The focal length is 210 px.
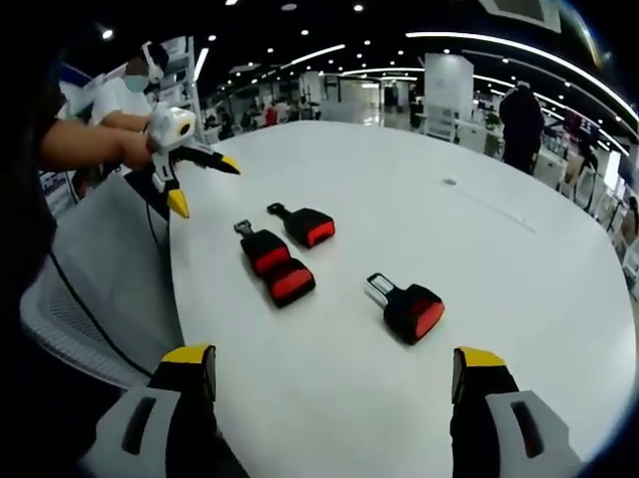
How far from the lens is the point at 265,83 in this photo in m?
4.715

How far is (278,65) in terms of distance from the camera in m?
4.460

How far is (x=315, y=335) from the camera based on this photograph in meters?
0.201

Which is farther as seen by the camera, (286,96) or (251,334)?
(286,96)

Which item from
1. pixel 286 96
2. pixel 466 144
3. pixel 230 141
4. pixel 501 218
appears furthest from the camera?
pixel 286 96

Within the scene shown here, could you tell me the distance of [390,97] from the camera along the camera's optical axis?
4.236m

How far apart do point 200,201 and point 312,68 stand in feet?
20.041

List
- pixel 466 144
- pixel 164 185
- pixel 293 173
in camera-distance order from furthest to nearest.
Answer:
pixel 466 144 > pixel 293 173 > pixel 164 185

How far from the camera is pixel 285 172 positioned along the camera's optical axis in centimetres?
58.0

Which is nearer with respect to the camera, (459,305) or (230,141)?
(459,305)

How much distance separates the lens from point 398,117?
4246 millimetres

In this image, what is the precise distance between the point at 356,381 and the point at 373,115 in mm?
5534

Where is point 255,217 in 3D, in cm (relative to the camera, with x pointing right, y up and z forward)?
(-12.2, 4.1, 39.5)

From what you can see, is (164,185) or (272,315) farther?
(164,185)

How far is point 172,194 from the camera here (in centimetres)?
26.9

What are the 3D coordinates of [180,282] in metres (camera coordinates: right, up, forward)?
(-0.213, -0.064, 0.274)

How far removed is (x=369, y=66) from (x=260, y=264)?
6.147m

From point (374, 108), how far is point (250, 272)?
5.526 metres

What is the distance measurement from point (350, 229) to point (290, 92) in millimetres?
6096

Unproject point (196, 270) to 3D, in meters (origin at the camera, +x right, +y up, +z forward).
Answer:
(-0.193, -0.047, 0.293)

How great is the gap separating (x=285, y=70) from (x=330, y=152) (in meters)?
5.905

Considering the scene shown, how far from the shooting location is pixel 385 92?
13.872ft

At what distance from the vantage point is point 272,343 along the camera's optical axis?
0.196 meters
